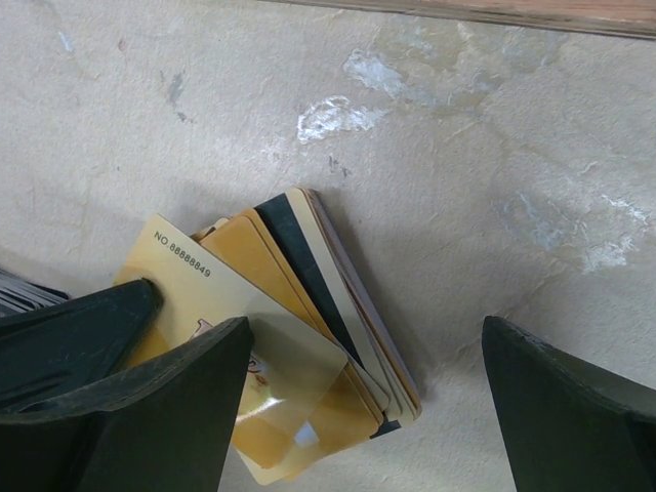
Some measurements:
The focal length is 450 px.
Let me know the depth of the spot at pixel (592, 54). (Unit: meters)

Approx. 0.127 meters

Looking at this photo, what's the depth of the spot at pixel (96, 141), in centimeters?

Approx. 19.2 centimeters

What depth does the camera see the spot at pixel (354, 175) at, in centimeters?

Approx. 15.8 centimeters

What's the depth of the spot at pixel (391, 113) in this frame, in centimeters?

Approx. 15.0 centimeters

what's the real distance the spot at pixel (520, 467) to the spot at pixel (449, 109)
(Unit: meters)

Approx. 0.108 meters

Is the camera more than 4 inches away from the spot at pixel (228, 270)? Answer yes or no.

Yes

